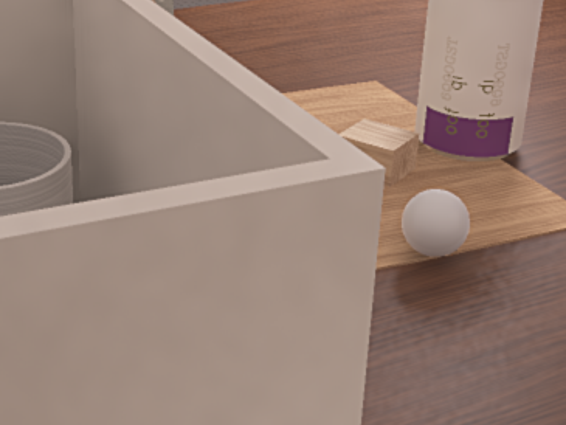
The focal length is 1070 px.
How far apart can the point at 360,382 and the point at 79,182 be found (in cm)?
29.1

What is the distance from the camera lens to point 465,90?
0.742 m

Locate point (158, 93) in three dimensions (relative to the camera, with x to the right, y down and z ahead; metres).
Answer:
(-0.055, -0.053, 0.474)

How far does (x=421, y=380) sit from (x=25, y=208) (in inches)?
8.24

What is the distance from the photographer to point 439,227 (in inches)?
24.32

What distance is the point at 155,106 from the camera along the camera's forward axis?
481 millimetres

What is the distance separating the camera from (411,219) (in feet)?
2.052

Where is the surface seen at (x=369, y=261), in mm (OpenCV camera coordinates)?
(28, 16, 353)

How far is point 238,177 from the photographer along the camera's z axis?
1.076ft

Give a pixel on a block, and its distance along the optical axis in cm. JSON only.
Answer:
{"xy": [385, 148], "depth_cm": 71.7}

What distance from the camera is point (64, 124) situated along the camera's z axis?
1.957ft

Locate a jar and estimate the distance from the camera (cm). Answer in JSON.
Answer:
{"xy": [479, 50], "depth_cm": 72.8}

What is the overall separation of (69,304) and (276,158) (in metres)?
0.104

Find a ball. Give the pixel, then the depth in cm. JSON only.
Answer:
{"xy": [434, 222], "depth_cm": 61.8}

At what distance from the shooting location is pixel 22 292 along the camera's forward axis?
0.974 feet

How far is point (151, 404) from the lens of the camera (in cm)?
33.6
